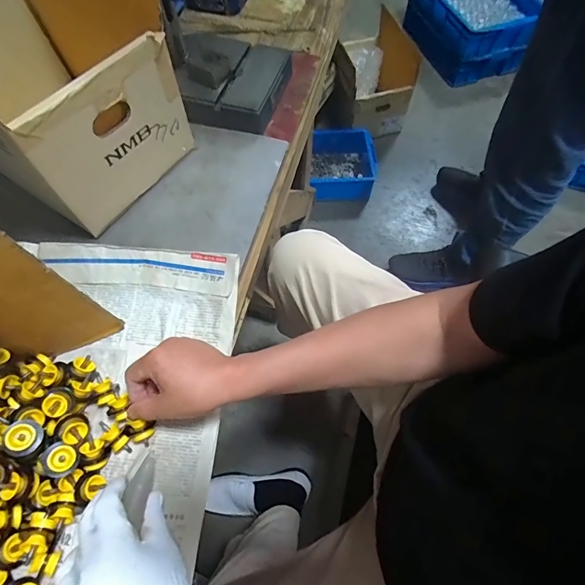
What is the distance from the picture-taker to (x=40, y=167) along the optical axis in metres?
0.439

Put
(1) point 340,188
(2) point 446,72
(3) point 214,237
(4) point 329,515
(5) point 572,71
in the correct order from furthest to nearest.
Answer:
(2) point 446,72 > (1) point 340,188 > (4) point 329,515 > (5) point 572,71 > (3) point 214,237

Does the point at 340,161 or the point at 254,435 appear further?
the point at 340,161

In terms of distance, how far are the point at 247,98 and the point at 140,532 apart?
62.5 cm

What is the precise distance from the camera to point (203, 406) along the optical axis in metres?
0.387

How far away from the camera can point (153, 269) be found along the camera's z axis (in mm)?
516

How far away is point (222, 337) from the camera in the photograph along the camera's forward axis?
1.623 feet

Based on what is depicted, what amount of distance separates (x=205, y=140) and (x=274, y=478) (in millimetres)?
768

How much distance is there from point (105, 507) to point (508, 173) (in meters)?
0.904

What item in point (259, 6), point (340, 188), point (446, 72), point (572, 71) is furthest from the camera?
point (446, 72)

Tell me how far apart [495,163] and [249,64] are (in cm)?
55.1

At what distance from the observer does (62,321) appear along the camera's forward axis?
0.432 meters

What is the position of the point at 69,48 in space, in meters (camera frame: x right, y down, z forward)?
(-0.377, -0.412, 0.634)

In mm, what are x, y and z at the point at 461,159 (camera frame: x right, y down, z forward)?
(657, -514, 1456)

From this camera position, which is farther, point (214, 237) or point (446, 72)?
point (446, 72)

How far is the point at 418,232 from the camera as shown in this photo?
1.308 m

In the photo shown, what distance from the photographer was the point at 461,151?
4.727 feet

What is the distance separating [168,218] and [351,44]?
1272mm

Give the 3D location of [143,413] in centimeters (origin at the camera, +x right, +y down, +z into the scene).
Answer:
(-16.1, 13.1, 40.5)

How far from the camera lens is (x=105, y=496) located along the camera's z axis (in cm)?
35.7

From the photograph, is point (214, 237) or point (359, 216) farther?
point (359, 216)

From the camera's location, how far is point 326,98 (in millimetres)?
1379

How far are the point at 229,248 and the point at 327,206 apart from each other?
83.3cm
